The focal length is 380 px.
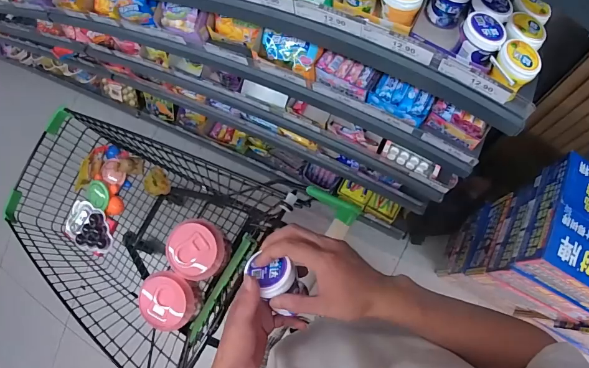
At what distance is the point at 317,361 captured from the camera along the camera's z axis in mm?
365

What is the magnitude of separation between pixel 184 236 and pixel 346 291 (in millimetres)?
641

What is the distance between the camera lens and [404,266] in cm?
141.3

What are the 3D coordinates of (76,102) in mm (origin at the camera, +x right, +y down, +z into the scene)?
(-1059, -436, 1640)

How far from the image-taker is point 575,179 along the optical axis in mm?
555

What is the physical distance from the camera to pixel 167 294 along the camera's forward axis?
0.88 m

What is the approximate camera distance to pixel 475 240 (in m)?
0.93

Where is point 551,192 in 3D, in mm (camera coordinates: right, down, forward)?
(472, -2, 594)

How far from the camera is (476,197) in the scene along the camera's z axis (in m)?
1.00

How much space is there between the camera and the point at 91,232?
3.310 feet

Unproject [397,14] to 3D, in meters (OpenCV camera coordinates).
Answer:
(0.128, -0.223, 0.449)

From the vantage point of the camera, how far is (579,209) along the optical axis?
1.780 ft

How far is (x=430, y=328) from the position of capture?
36.0 cm
